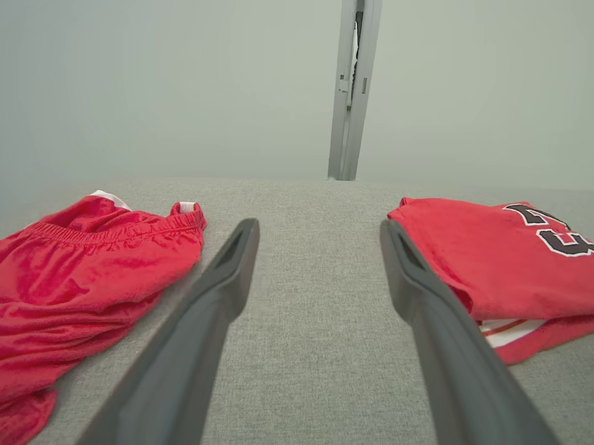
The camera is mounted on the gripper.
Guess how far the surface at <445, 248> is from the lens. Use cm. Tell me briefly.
The camera sees the surface at <445, 248> at a depth of 28.1 cm.
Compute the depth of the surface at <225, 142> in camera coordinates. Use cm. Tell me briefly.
The surface at <225, 142> appears at a camera distance of 77.2 cm.
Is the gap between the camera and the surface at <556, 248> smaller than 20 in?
Yes.
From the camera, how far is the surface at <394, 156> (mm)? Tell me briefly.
The distance from the camera to the surface at <394, 156> is 800 mm.
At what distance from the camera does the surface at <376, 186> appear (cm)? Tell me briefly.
The z-distance from the camera to the surface at <376, 186> is 47.9 cm.
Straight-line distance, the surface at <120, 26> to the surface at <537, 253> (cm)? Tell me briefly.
The 3D distance between the surface at <120, 26> and the surface at <537, 253> comes to 83.8 cm.
